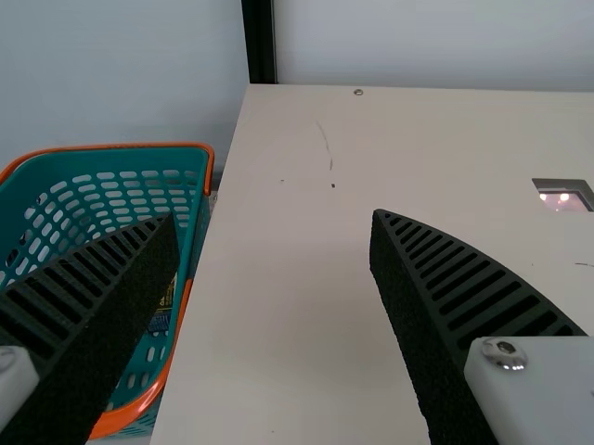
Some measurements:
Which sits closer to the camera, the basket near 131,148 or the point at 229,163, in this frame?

The nearer one is the point at 229,163.

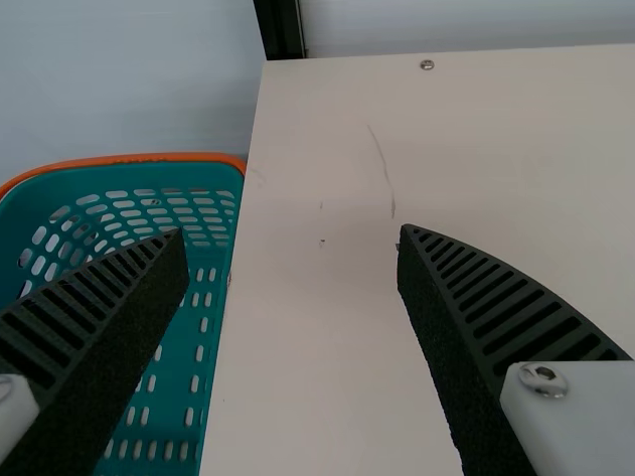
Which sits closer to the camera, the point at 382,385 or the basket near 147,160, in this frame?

The nearer one is the point at 382,385.

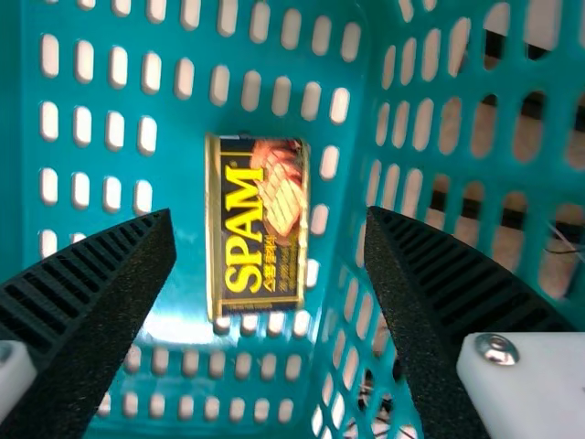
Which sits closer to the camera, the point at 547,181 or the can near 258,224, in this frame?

The nearer one is the point at 547,181.

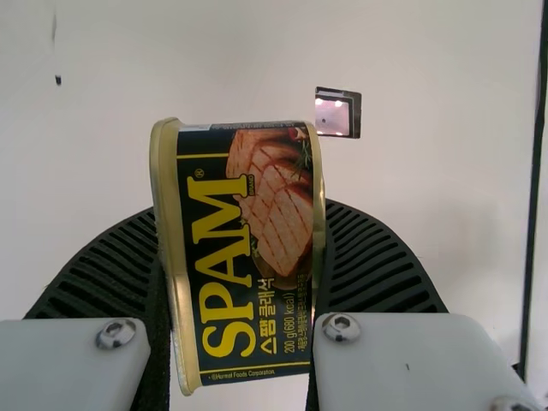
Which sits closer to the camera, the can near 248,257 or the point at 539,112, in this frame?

The nearer one is the can near 248,257.

